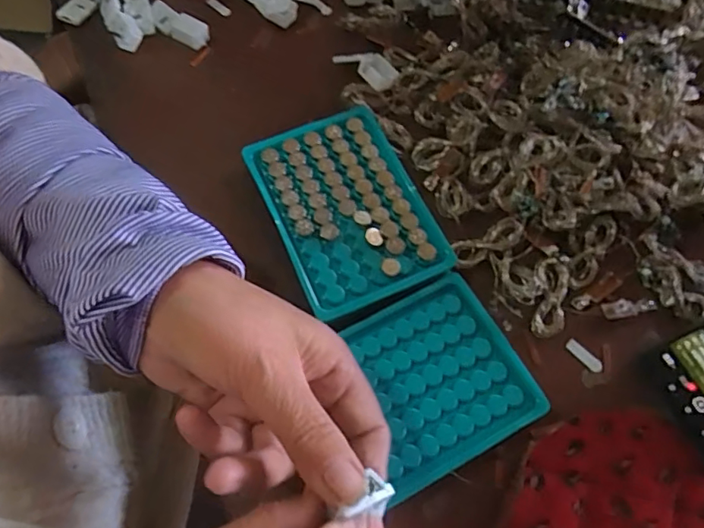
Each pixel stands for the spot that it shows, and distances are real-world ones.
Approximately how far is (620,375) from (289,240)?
8.63 inches

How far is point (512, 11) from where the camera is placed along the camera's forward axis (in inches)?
15.24

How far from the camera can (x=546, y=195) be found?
1.103ft

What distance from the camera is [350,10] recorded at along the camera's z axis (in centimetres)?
41.2

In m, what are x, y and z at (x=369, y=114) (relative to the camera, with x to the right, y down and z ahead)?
(0.012, -0.107, 0.367)

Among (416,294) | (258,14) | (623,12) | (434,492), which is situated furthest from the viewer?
(258,14)

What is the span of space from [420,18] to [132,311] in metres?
0.34

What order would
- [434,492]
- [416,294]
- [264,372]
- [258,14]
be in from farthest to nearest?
[258,14] > [416,294] > [434,492] > [264,372]

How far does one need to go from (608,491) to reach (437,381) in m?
0.11

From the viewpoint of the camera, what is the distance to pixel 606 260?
1.143 ft

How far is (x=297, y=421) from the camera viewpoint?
0.20 m

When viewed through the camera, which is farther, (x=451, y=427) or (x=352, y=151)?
(x=352, y=151)

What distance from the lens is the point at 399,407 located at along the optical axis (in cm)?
29.8

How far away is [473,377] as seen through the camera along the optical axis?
30.8cm

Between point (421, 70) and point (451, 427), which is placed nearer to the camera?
point (451, 427)

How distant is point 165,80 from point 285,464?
300 mm

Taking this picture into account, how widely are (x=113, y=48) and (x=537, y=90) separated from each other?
1.047ft

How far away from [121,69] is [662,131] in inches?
15.38

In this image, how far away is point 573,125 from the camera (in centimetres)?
34.5

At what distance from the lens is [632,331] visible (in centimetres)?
33.4

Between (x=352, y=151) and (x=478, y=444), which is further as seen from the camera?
(x=352, y=151)

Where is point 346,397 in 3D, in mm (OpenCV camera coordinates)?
(-3, 61, 239)

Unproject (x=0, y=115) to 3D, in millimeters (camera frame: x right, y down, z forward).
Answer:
(-189, -80, 264)
